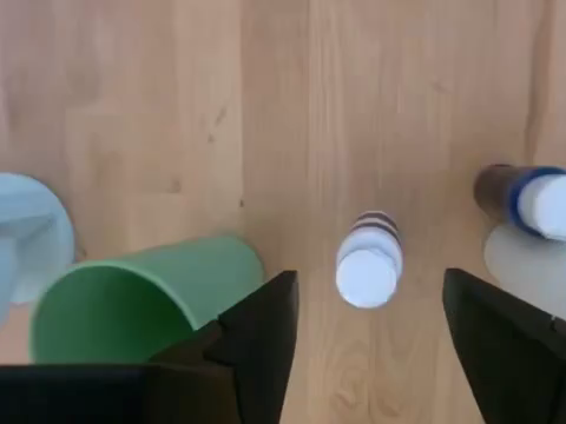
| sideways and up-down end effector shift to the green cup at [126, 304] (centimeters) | left: 12.3 and down: 6.0 |
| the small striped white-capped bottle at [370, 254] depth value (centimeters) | 16.4 |
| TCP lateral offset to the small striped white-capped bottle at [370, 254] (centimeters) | right: 0.6 |
